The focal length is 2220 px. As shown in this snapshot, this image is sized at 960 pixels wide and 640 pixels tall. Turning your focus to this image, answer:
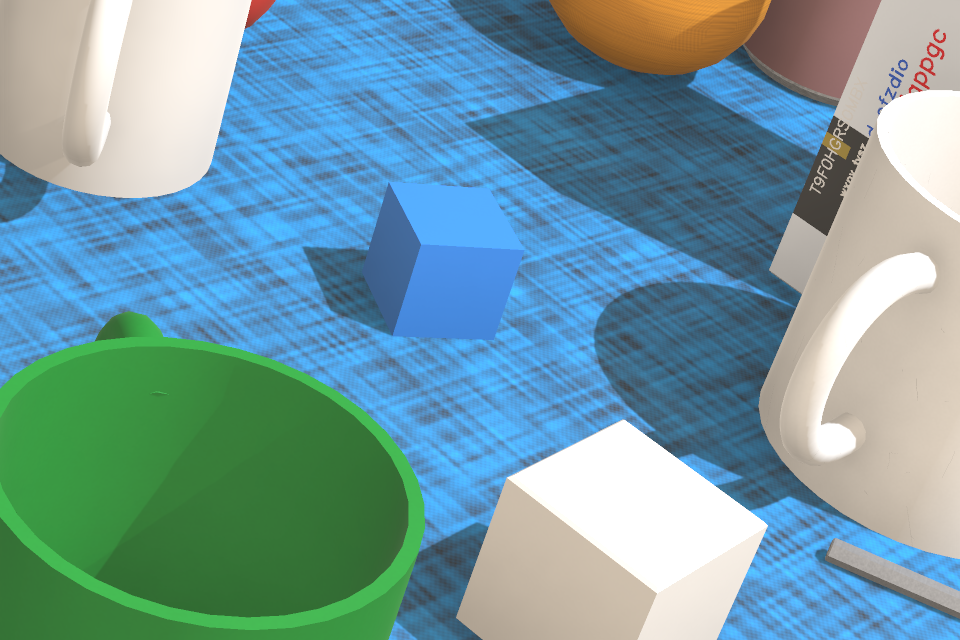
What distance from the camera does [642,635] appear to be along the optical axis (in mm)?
465

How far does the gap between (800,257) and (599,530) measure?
0.215m

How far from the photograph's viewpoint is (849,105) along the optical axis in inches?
25.09

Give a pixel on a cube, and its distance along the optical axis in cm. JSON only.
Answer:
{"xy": [610, 548], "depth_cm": 46.4}

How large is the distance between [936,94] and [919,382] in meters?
0.086

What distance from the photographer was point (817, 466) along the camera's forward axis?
0.577 m

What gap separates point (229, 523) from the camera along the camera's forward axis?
44.2cm

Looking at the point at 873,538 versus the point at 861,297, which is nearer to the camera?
the point at 861,297

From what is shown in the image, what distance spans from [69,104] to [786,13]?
31.2cm

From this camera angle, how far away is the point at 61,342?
54.2 centimetres

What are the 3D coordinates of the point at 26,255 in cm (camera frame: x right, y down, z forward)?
(-11.6, -1.7, 56.9)

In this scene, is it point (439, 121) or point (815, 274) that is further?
point (439, 121)

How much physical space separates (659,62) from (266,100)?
0.141 meters

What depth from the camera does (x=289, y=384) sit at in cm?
42.2

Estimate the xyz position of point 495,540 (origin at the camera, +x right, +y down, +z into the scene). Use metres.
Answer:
(0.003, 0.048, 0.483)

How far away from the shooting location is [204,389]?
42.5cm

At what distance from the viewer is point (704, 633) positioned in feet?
1.629

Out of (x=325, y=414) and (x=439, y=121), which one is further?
(x=439, y=121)
